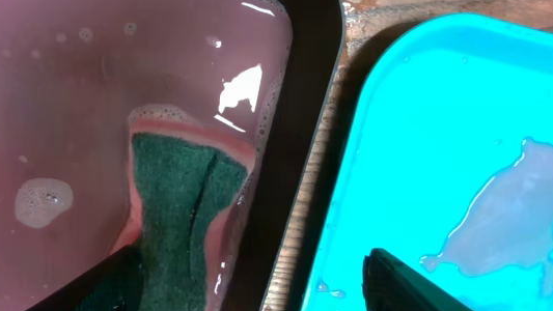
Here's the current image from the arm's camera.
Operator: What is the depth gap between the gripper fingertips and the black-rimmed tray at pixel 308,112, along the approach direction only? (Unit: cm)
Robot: Approx. 5 cm.
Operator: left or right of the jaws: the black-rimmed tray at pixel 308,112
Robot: Right, no doubt.
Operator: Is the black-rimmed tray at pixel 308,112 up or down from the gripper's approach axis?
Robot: You'd move up.
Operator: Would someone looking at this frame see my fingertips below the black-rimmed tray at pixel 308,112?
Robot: Yes.
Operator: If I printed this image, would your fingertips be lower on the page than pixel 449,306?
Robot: No.
